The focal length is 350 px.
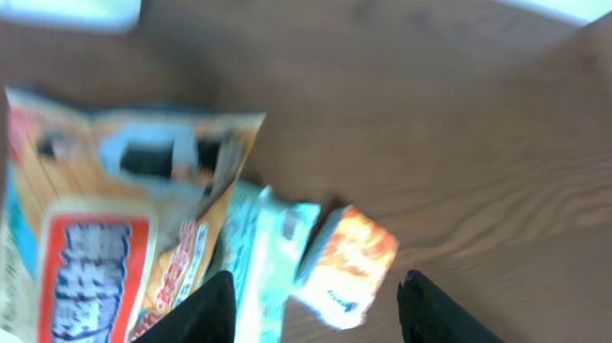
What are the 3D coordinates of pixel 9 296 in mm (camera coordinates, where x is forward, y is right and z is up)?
(152, -128, -54)

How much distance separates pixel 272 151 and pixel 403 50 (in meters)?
0.21

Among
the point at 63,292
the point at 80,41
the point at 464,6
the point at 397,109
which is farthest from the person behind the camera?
the point at 464,6

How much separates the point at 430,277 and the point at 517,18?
46.6 centimetres

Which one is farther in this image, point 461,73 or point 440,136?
point 461,73

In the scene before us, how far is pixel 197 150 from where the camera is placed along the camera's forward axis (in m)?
0.18

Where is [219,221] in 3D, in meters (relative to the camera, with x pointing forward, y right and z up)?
(0.180, -0.044, -0.026)

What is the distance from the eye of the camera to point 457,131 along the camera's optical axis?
39.1 centimetres

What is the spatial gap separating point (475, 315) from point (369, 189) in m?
0.16

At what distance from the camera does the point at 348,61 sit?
34.3 centimetres

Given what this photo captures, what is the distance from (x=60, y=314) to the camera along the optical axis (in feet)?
0.47

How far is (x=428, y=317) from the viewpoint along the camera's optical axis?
0.07 meters

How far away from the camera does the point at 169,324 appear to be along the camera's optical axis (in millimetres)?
68

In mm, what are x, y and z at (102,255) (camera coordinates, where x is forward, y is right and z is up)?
(149, -86, -36)

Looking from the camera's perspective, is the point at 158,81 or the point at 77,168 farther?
the point at 158,81

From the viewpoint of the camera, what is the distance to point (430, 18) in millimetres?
429

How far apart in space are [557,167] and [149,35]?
520mm

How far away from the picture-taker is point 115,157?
0.17 metres

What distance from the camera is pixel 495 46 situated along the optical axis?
0.48m

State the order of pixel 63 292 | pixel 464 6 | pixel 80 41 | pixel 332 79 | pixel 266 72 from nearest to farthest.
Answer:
pixel 63 292 < pixel 80 41 < pixel 266 72 < pixel 332 79 < pixel 464 6

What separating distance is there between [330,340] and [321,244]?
7.4 centimetres

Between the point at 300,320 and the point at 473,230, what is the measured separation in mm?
214

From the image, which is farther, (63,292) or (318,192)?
(318,192)
